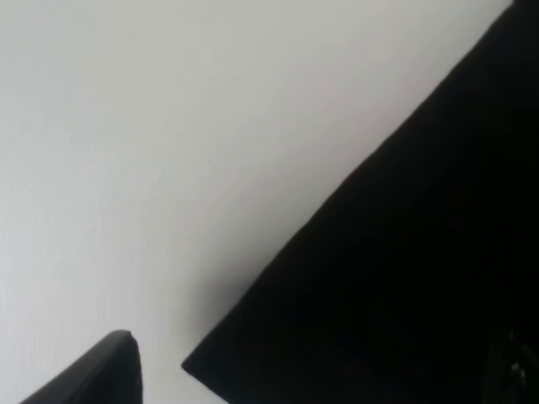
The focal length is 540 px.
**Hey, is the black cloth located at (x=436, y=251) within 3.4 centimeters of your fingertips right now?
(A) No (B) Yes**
A

